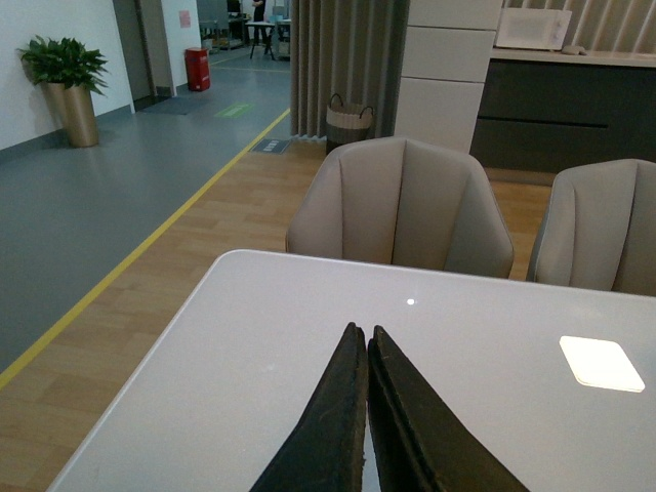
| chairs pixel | (400, 205) |
